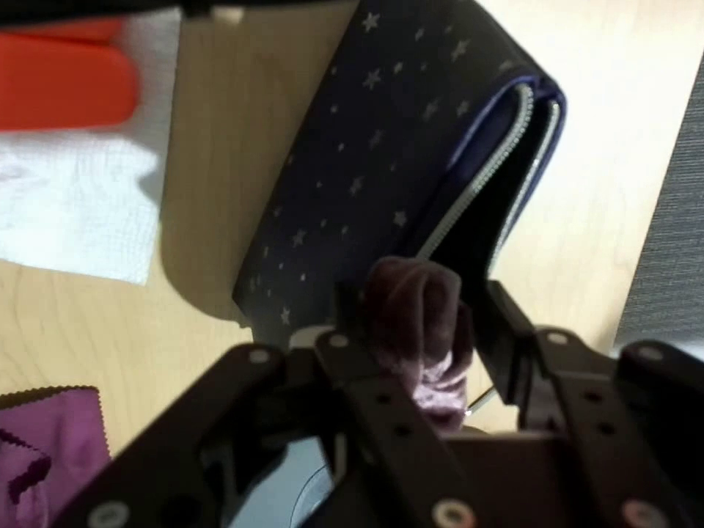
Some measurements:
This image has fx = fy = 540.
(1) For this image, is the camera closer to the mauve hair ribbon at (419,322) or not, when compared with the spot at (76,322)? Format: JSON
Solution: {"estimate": true}
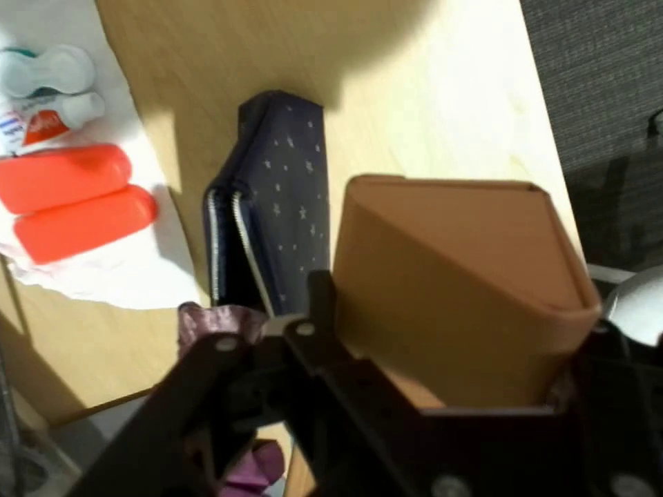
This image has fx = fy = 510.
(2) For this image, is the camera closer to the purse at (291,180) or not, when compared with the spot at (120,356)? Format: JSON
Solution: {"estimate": true}
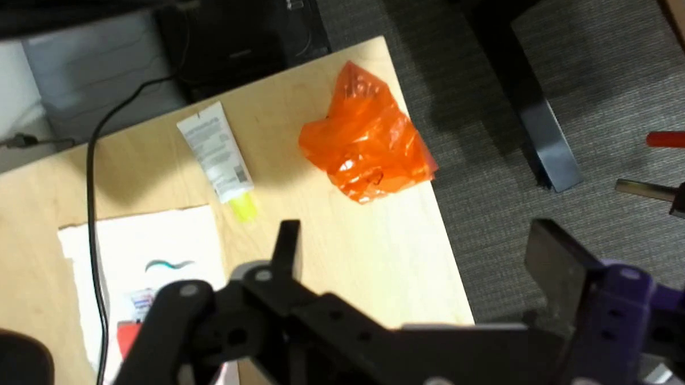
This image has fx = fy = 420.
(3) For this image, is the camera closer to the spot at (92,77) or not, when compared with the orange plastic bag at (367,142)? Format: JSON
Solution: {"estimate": false}
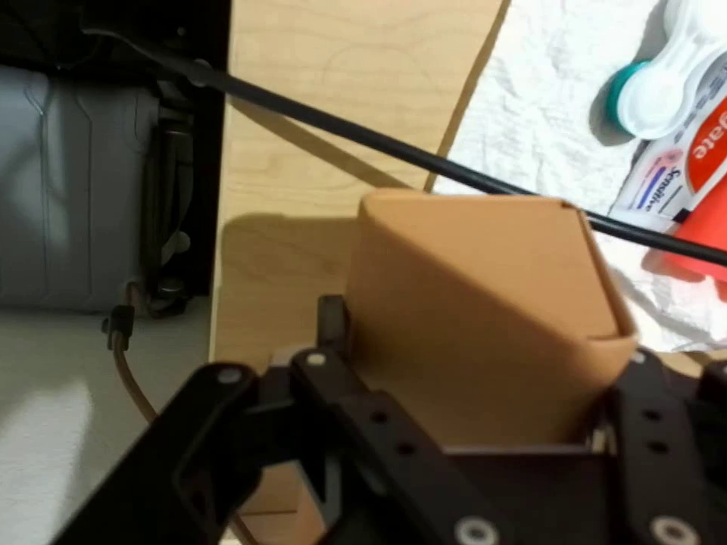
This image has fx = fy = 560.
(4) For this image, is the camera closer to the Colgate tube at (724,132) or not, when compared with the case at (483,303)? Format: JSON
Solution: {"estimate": false}
